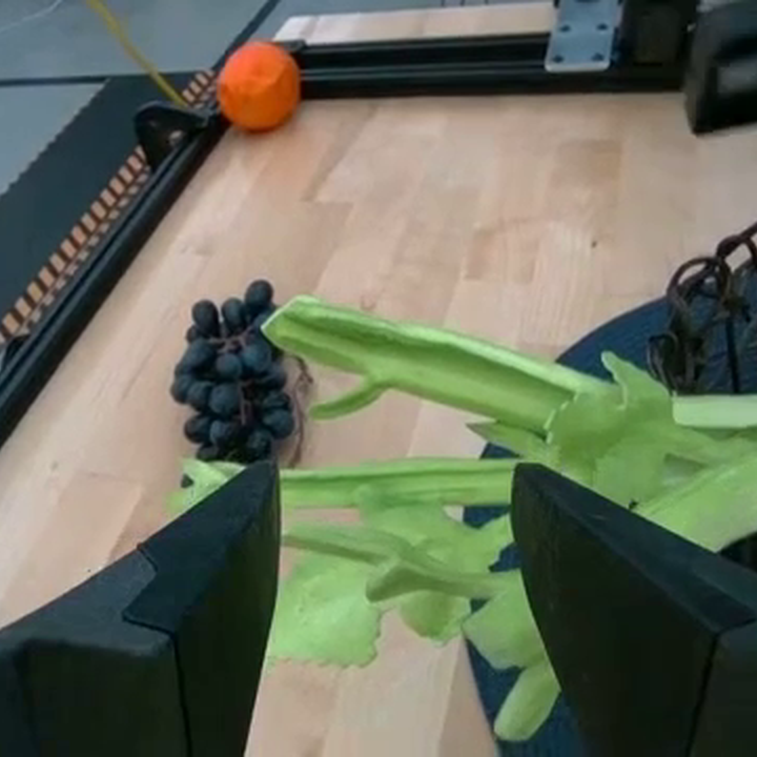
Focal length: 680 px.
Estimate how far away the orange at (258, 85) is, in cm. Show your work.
Real span ≈ 7.1 cm
Endpoints: (258, 43), (258, 129)
Span in the image = 129 - 43 = 86 px
Depth = focal length · real span / span in the image = 680 · 7.1 / 86 = 56.1 cm
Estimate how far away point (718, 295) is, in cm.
26.0
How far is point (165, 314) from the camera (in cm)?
47.6
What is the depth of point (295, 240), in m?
0.503
